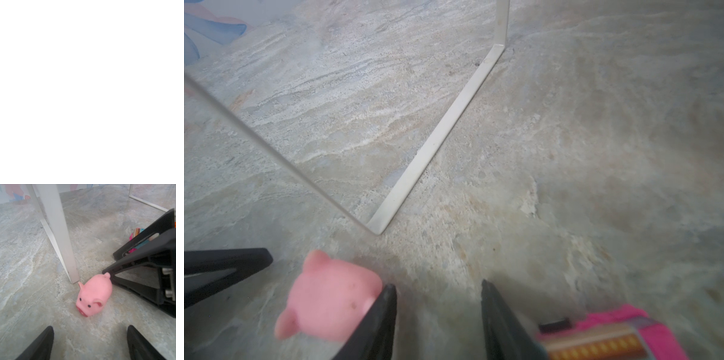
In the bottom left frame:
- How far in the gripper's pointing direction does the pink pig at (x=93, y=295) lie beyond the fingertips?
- 1.9 centimeters
